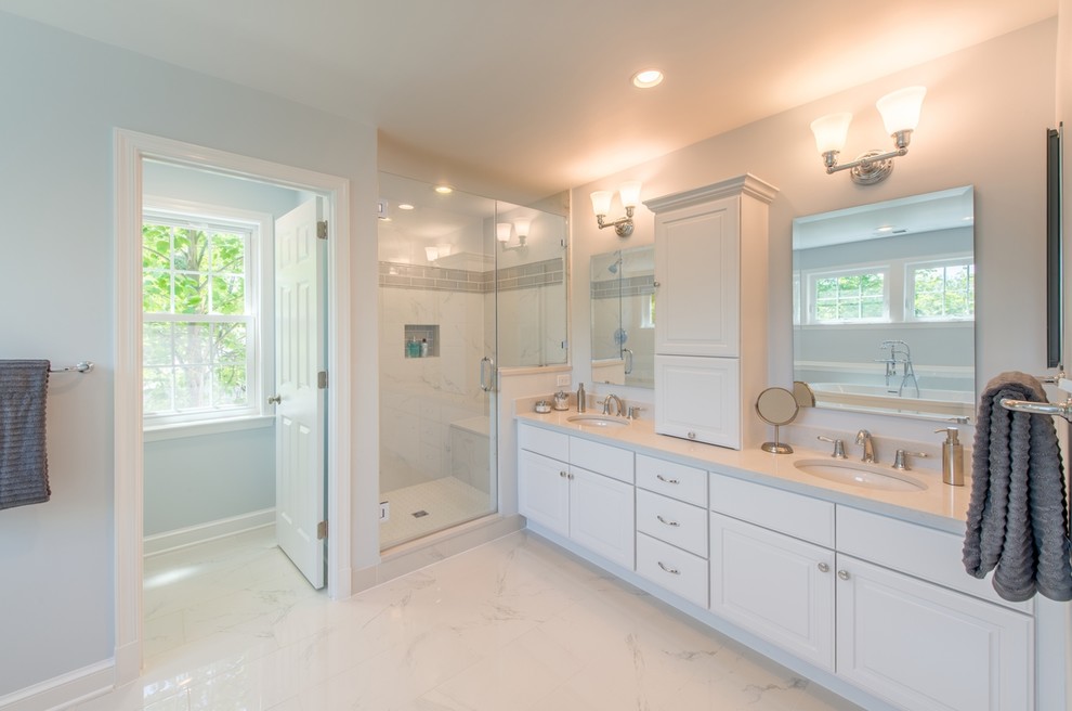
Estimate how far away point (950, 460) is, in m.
1.632
